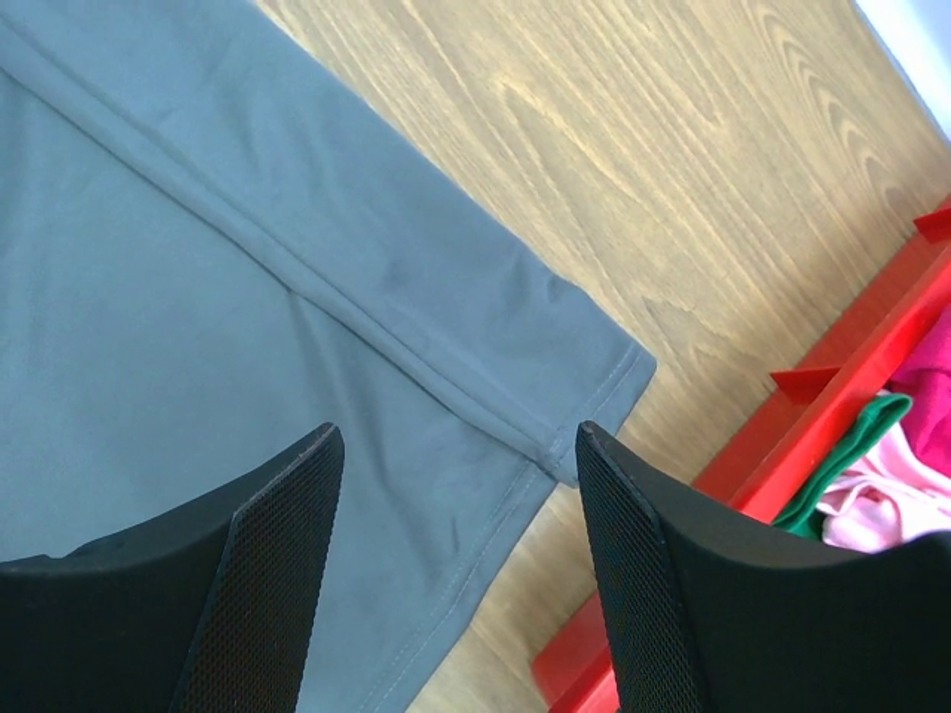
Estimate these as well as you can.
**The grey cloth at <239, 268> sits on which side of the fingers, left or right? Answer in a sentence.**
For the grey cloth at <239, 268>, it's left.

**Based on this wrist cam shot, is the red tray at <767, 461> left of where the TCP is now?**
No.

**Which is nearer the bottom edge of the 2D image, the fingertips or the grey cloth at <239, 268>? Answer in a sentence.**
The fingertips are closer to the bottom edge than the grey cloth at <239, 268>.

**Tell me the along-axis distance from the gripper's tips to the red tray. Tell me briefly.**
4.4 cm along the approach axis.

